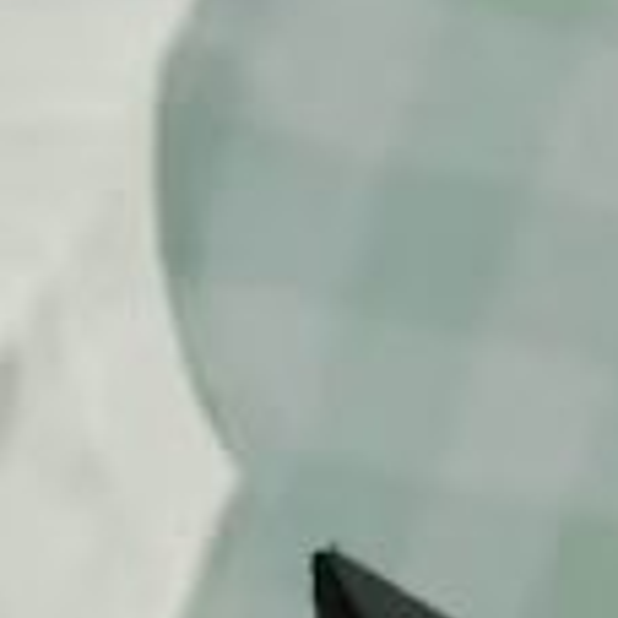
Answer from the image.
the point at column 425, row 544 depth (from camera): 33.2 cm.
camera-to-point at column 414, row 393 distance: 32.4 cm.
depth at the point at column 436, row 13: 31.0 cm.
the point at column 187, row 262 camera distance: 30.3 cm.
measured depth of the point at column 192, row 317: 30.6 cm.
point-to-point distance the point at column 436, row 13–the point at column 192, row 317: 9.4 cm.
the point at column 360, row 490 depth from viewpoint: 32.5 cm.
